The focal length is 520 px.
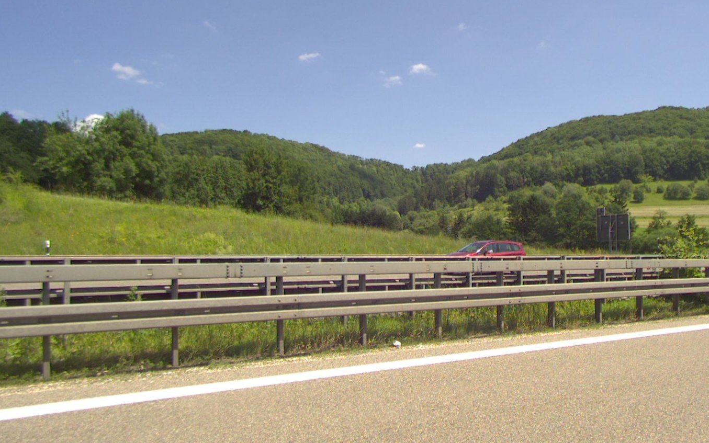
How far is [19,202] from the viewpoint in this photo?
28683mm

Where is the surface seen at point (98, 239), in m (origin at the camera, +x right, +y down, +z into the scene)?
(-12.64, 0.87, 26.43)

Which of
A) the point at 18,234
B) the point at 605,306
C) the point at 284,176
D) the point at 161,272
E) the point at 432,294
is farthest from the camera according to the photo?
the point at 284,176

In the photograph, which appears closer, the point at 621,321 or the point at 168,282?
the point at 168,282

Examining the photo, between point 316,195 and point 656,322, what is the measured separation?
69236mm

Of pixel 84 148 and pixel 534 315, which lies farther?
pixel 84 148

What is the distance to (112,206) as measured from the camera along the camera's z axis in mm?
29985

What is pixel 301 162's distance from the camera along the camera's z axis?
74.7 meters

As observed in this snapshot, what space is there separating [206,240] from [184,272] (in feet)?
73.4

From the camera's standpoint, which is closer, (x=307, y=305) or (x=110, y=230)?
(x=307, y=305)

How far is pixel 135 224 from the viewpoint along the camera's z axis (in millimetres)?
28799

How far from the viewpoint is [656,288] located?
34.0ft

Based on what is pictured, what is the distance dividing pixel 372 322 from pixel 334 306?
1.19 m

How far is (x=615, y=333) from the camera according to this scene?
772 centimetres

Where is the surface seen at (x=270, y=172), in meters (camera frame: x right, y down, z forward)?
(-10.20, -5.76, 64.47)

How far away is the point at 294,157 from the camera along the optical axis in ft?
257

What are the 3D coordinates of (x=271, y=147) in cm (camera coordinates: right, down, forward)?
(-1031, -893, 6602)

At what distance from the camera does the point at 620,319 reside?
985 cm

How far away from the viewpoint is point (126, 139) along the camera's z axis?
175ft

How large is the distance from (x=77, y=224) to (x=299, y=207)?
4272cm

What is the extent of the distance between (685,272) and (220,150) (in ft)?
182

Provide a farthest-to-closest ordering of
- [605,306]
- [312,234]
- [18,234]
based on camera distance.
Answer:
1. [312,234]
2. [18,234]
3. [605,306]

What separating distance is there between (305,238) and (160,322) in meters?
24.9
